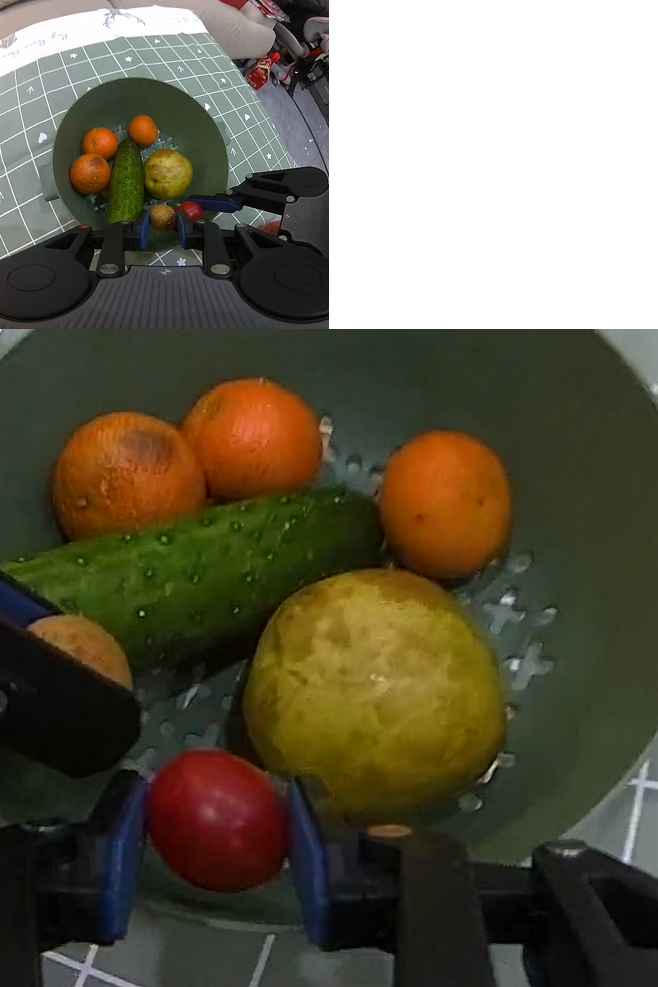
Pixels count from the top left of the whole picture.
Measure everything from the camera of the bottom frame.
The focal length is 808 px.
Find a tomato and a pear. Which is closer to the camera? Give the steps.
Tomato: pixel (218, 818), depth ≈ 13.8 cm
Pear: pixel (377, 695), depth ≈ 18.1 cm
Comparison: 13.8 < 18.1
Answer: tomato
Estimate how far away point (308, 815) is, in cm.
12.3
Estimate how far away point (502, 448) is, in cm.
23.6
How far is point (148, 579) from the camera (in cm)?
19.2
